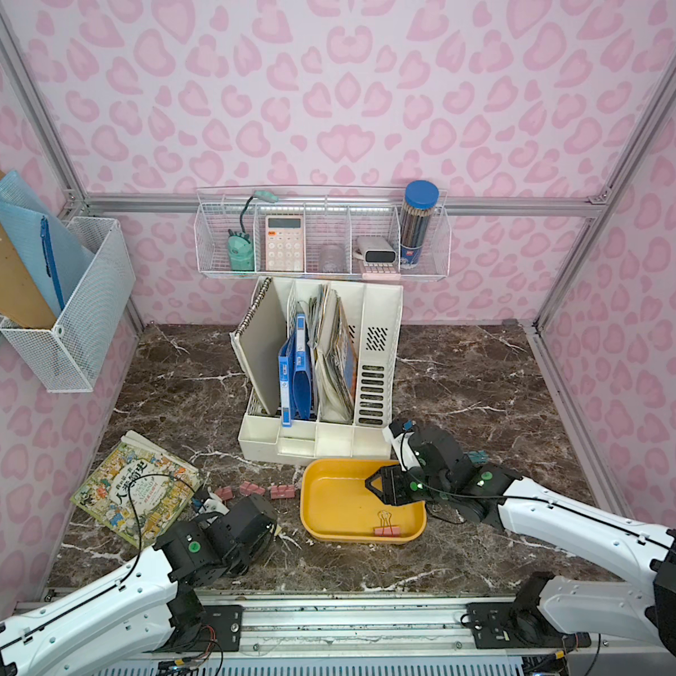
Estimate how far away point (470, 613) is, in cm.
75.7
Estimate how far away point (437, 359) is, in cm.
114.8
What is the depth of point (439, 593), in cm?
79.1
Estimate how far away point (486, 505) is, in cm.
58.2
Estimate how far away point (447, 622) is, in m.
0.761
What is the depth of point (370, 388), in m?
1.092
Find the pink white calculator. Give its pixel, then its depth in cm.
(284, 241), 96.8 cm
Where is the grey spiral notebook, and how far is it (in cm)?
(257, 336), 83.0 cm
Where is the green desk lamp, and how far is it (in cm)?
(240, 249), 92.4 cm
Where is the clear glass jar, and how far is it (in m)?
(331, 258), 0.972 m
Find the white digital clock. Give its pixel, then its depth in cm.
(374, 252), 88.6 cm
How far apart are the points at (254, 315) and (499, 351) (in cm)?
70.3
